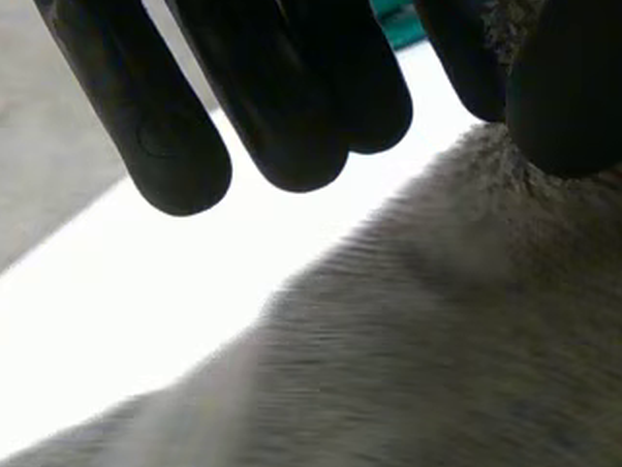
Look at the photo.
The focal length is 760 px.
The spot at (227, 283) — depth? Around 308 mm
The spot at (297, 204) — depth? Around 355 mm
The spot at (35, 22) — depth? Around 732 mm
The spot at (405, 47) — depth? Around 560 mm
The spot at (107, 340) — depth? Around 328 mm
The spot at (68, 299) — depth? Around 431 mm
